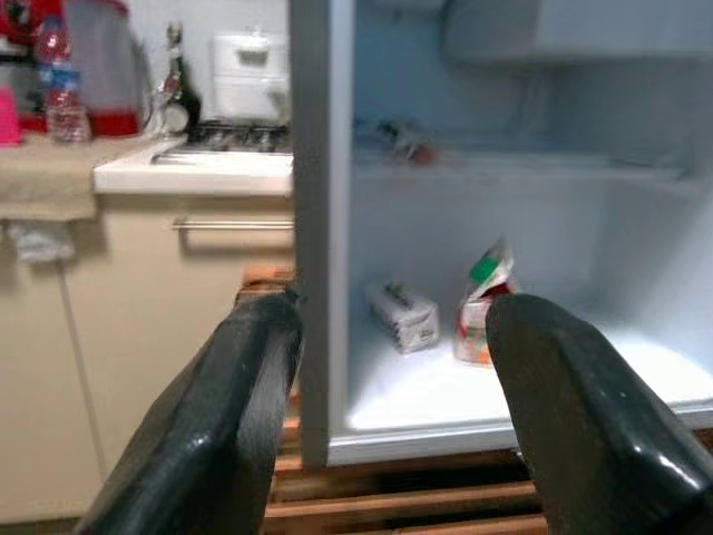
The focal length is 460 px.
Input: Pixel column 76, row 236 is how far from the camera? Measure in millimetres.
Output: about 695 mm
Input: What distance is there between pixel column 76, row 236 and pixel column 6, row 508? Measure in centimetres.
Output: about 57.8 cm
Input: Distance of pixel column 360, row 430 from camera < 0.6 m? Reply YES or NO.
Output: YES
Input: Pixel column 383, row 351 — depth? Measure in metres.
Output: about 0.455 m
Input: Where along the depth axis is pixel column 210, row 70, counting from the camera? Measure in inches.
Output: about 38.5 in
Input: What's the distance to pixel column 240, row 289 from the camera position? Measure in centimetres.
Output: about 75.4 cm
